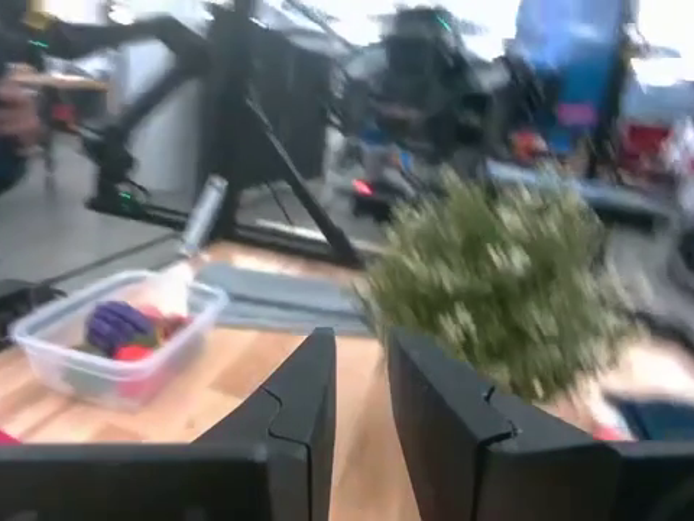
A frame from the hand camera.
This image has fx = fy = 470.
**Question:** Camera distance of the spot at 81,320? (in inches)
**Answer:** It's roughly 16.1 inches from the lens.

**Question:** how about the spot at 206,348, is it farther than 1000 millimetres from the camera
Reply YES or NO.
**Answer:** NO

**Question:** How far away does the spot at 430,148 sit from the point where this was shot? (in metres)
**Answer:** Estimated at 0.495 metres.

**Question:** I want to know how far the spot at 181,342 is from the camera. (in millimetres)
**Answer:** It's 379 millimetres away.

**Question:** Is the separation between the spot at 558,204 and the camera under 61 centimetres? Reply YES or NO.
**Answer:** YES

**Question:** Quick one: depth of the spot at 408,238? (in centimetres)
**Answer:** I'd estimate 32.3 centimetres.

